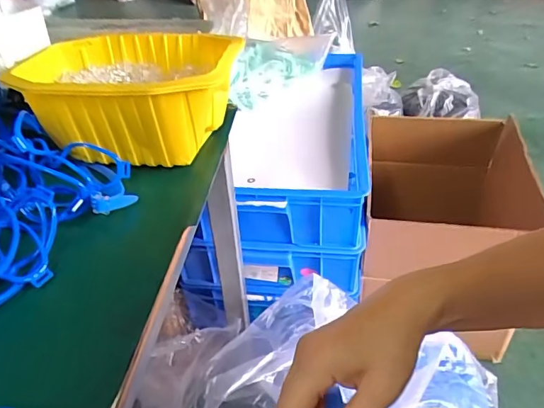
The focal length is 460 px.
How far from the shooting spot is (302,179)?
1406 millimetres

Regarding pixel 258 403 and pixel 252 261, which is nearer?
pixel 258 403

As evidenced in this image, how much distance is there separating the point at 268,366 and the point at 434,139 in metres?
0.849

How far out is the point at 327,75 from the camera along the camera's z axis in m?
1.253

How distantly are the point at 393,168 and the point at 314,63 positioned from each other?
0.403 metres

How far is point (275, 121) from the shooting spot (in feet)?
4.007

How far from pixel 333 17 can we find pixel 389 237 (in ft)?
4.810

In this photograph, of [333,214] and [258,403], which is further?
[333,214]

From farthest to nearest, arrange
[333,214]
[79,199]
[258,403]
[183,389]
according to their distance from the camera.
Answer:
[183,389] > [333,214] > [258,403] > [79,199]

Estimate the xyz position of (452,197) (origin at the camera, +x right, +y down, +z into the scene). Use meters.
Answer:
(0.578, -0.019, 1.446)

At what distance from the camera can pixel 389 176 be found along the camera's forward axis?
1.422 meters

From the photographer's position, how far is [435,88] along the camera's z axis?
5.828ft

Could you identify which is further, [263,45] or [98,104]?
[263,45]

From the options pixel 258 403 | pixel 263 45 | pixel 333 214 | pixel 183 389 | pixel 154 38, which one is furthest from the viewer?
pixel 263 45

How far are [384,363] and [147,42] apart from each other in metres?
0.497

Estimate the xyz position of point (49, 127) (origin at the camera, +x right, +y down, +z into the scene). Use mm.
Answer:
(-257, -89, 531)

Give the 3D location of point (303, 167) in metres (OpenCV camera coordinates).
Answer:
(0.095, -0.110, 1.370)

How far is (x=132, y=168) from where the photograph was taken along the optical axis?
1.811 feet

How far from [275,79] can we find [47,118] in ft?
2.400

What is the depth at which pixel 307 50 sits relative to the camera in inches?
50.66

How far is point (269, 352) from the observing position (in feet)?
2.537

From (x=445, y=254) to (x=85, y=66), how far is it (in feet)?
2.500

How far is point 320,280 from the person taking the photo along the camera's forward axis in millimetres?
836
